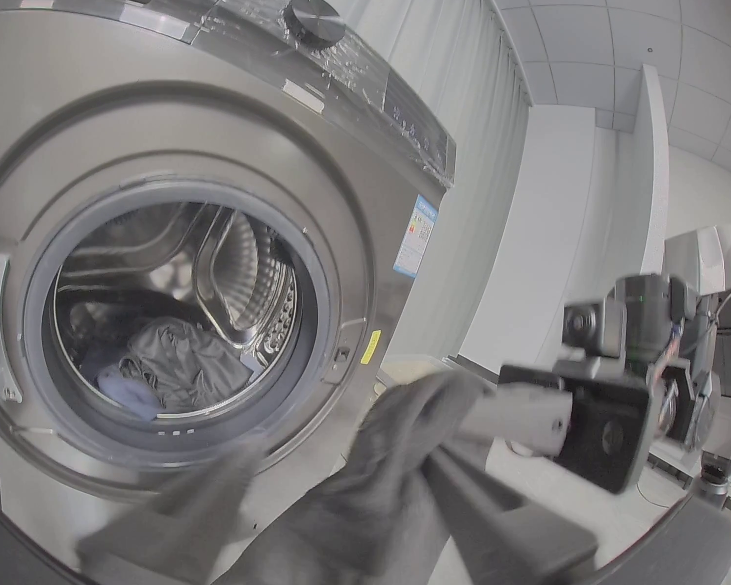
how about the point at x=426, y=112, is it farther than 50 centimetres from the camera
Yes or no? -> No.
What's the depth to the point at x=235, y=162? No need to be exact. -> About 19 centimetres.
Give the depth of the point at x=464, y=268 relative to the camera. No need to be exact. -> About 187 centimetres.
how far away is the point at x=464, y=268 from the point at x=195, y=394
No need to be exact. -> About 187 centimetres.
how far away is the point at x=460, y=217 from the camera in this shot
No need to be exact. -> About 158 centimetres.
